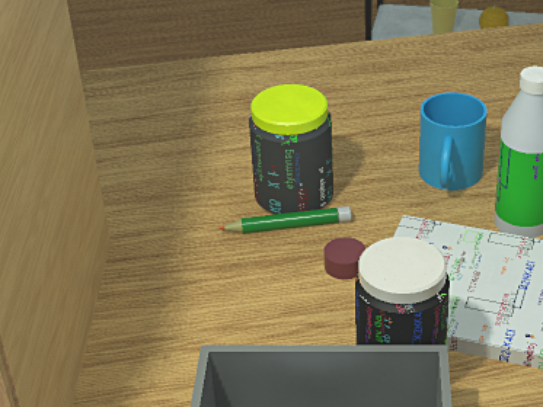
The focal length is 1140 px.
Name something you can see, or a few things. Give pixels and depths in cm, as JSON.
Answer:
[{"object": "mug", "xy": [452, 147], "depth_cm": 115.6}, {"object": "bottle", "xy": [529, 157], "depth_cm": 107.5}]

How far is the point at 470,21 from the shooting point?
9.343 feet

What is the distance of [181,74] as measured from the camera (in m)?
1.43

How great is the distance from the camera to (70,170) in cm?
100.4

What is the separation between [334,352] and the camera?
0.92 metres

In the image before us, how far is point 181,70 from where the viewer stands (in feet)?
4.73

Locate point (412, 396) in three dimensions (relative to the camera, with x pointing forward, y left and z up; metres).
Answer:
(0.939, -0.117, -0.161)

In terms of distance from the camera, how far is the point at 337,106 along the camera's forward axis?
1354 millimetres

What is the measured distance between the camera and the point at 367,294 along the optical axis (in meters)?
0.91

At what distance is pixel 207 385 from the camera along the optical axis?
0.92 meters

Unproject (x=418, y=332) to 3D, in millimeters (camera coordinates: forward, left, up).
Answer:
(912, -119, -104)
